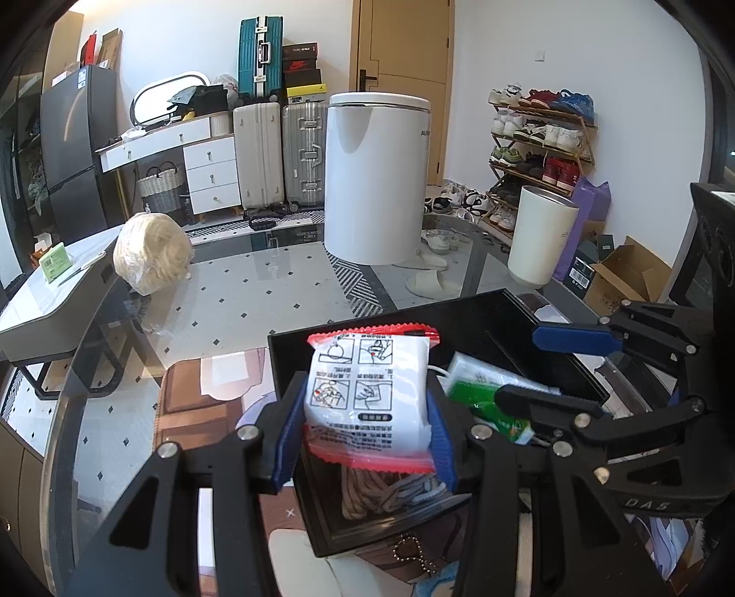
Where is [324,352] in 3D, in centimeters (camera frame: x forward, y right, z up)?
(11.9, -1.8, -2.0)

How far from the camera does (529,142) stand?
1.197m

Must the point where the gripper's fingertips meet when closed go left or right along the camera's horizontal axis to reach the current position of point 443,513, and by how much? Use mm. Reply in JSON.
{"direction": "right", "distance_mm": 29}

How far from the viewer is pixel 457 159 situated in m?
2.197

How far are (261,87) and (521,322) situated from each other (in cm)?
186.5

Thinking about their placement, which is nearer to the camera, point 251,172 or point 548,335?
point 548,335

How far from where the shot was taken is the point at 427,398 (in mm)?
103

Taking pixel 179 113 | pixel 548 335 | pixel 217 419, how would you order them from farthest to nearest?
1. pixel 179 113
2. pixel 217 419
3. pixel 548 335

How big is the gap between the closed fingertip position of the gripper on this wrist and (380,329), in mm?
25

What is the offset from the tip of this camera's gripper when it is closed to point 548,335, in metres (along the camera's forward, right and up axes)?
(0.015, 0.111, 0.017)

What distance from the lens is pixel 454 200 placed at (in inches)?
74.08

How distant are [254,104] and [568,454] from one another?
1945 mm

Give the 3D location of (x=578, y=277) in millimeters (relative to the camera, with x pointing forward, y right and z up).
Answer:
(1117, 1064, 139)

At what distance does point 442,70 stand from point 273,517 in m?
2.863

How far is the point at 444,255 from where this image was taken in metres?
0.417

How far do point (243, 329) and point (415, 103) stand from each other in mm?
316

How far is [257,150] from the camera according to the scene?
147.0 centimetres

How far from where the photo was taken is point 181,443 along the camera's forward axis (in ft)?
0.518

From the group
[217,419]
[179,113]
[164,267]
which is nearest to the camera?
[217,419]

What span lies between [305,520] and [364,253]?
33.2cm

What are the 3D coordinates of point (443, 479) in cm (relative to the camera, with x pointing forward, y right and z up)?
(7.4, 2.4, -5.5)

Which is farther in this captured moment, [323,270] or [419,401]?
[323,270]

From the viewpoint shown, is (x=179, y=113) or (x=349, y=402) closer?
(x=349, y=402)

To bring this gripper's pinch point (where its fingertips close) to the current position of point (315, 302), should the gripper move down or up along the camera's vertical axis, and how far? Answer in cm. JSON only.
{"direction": "up", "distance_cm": 3.8}

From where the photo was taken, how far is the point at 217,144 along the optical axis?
136.4 centimetres

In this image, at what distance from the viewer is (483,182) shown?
1.976 m

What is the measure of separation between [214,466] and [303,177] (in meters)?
1.867
